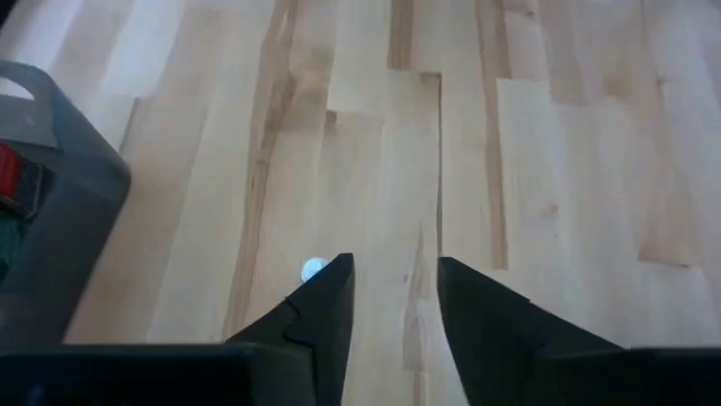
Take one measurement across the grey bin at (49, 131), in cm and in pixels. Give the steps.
Physical size: about 13.6 cm
Edges: (65, 96), (65, 332)
Size in pixels = 332 - 96 = 236 px
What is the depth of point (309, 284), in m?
0.085
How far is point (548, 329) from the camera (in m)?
0.063
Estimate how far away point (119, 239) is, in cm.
23.6
